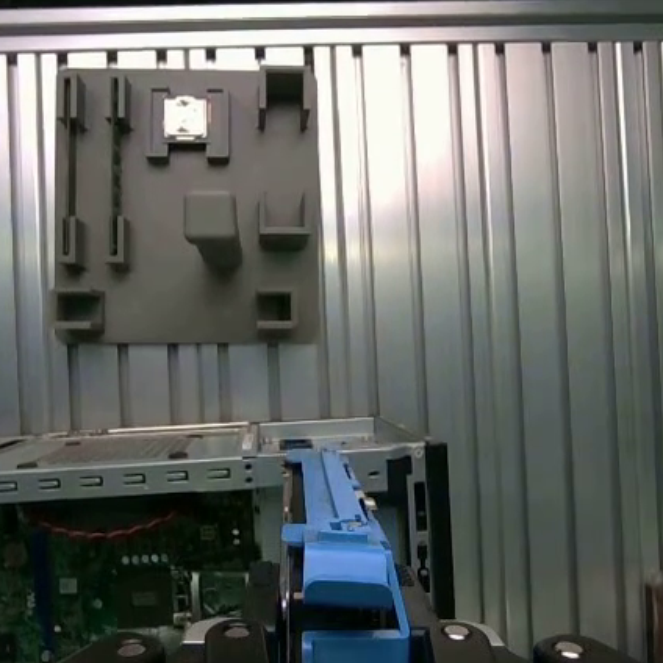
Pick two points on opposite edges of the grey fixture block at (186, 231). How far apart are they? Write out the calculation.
Physical size ~ 21.5 cm
Edges: (186, 71), (186, 343)
Size in the image = 343 - 71 = 272 px
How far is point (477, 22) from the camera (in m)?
0.509
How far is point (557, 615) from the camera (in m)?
0.505
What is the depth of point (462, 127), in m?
0.508
